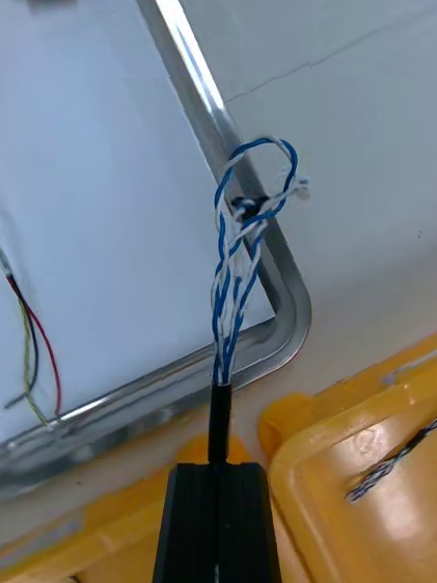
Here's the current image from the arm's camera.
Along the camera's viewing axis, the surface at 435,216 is 293 millimeters out.
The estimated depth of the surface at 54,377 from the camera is 276 millimeters.
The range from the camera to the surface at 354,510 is 313 millimeters.
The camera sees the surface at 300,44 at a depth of 267 millimeters.
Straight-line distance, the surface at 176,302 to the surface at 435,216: 196 millimeters.
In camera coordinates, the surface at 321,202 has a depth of 283 millimeters.
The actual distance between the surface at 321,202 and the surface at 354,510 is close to 232 millimeters.
